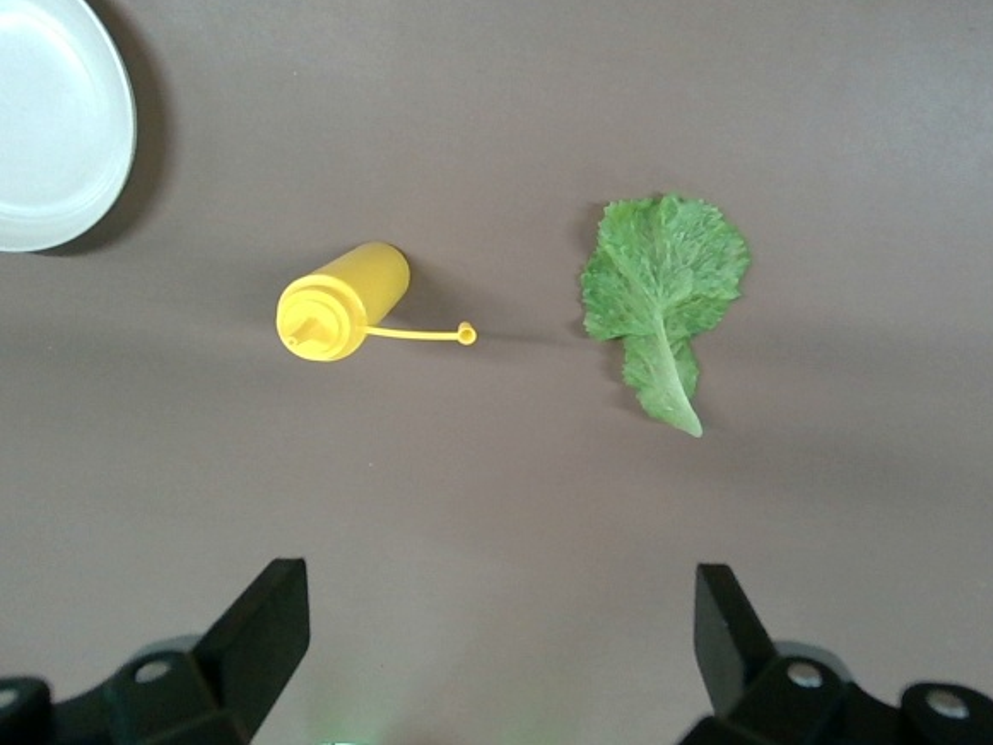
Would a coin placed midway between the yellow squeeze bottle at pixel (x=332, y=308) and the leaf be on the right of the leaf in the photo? no
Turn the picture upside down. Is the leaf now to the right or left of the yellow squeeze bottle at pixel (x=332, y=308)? left
